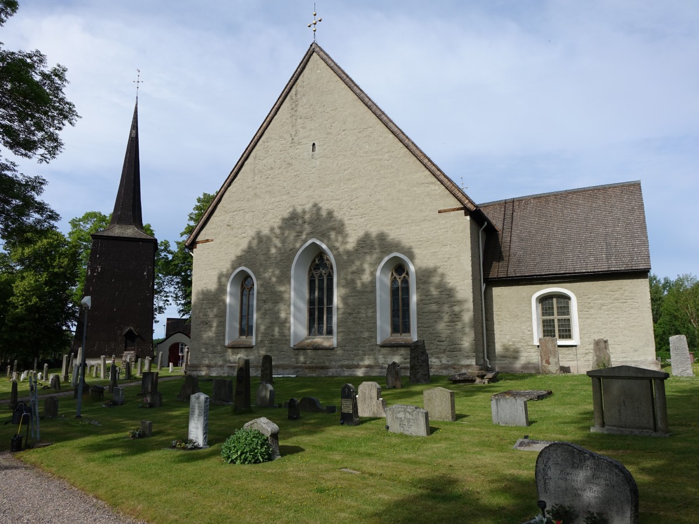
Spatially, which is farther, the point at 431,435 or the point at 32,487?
the point at 431,435

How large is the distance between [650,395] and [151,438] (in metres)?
9.21

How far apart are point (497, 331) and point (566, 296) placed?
9.61 ft

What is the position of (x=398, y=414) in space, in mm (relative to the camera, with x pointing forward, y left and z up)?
(9547, -917, -2871)

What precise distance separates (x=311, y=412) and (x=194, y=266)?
14.2 meters

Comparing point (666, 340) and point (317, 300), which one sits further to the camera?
point (666, 340)

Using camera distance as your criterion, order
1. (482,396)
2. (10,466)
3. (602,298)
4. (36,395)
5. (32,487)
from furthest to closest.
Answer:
1. (602,298)
2. (482,396)
3. (36,395)
4. (10,466)
5. (32,487)

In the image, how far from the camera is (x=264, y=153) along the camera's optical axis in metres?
23.2

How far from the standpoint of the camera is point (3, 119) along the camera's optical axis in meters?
13.9

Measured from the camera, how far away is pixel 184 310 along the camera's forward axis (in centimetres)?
4081

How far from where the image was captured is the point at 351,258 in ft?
67.6

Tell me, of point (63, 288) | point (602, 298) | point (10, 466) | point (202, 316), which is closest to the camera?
point (10, 466)

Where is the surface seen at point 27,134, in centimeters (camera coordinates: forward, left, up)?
(1436, 914, 361)

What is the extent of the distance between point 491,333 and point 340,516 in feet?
52.1

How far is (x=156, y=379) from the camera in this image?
15750mm

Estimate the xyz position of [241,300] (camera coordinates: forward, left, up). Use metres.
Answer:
(23.31, 4.97, -1.76)

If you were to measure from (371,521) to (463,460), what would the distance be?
101 inches

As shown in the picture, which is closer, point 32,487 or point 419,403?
point 32,487

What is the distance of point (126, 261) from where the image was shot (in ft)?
132

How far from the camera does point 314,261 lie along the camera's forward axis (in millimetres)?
22250

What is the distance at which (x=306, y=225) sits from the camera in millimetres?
21703

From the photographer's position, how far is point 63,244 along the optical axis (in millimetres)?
45812

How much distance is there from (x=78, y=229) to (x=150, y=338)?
15091mm
